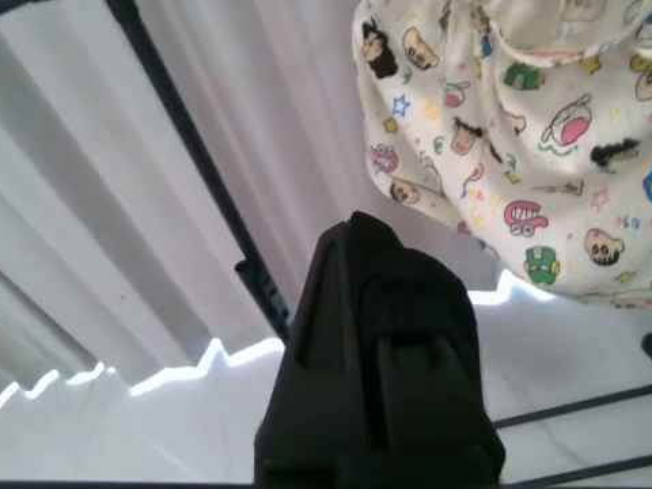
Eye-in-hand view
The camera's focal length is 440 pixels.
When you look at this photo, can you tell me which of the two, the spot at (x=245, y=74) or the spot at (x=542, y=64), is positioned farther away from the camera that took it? spot at (x=245, y=74)
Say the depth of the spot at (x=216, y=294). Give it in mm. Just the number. 1345
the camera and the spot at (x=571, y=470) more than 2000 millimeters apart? no
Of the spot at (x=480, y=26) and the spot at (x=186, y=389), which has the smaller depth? spot at (x=480, y=26)
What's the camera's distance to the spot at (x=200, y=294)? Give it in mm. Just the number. 1339
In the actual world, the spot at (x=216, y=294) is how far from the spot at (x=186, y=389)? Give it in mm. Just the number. 330
